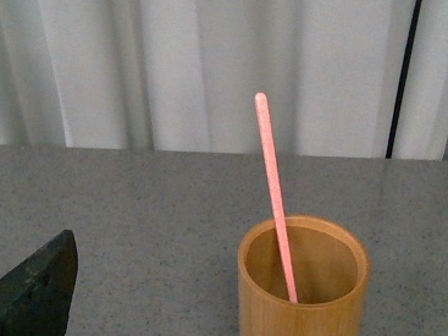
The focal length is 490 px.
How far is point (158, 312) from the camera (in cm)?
42.8
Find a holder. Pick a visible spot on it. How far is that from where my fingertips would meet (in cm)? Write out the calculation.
Where the fingertips would meet: at (266, 245), depth ≈ 10.0 cm
Holder: at (303, 320), depth ≈ 27.7 cm
Ahead = object depth - fingertip depth = 27.7 - 10.0 = 17.7 cm
Right of the fingertips ≈ 3.5 cm
Down from the fingertips ≈ 8.3 cm
Total distance = √(ahead² + right² + down²) = √(17.7² + 3.5² + 8.3²) = 19.9 cm
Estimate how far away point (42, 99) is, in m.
0.699
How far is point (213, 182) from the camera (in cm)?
59.8
